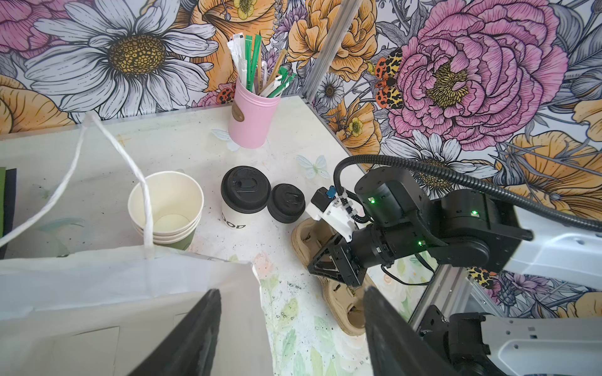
Query: xyz of the loose lids relative to the camera, in centimetres, axes x right, y up, z backward.
Result: -1.7, -4.4, -48.2
Query: Please provide the x, y, z coordinates, in centimetres, of the coffee in a frame centered at the closed fingertips of the gripper and aligned with the camera (x right, y up, z backward).
Result: -8.2, 2.4, -25.7
